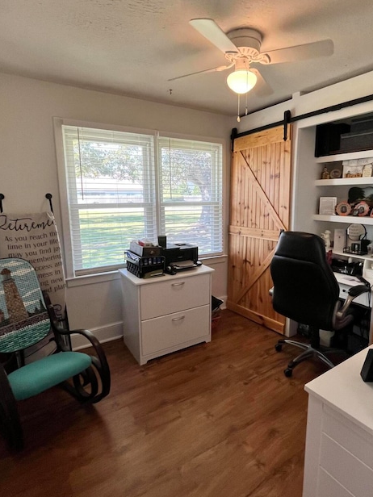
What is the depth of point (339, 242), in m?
2.714
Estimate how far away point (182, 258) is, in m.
2.764
